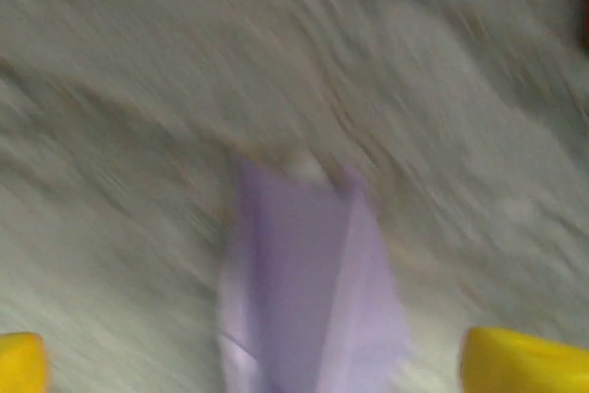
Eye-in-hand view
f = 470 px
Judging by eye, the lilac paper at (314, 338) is 9.7in from the camera.
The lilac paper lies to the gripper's right.
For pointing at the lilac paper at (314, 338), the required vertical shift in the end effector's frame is down.
